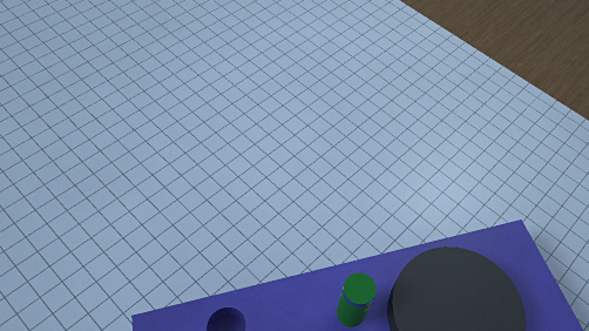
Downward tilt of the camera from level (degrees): 55°
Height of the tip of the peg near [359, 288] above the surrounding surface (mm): 27 mm
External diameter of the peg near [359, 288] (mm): 11 mm
